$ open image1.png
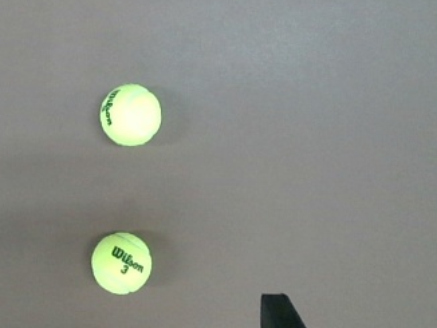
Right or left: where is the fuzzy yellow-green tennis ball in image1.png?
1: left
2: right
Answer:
1
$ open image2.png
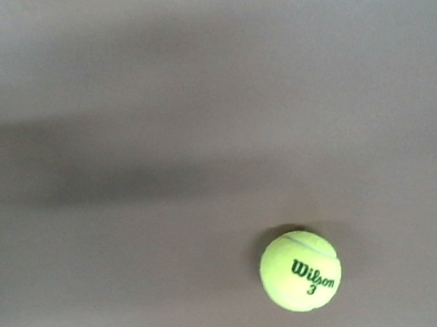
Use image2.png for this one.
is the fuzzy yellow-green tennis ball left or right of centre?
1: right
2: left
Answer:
1
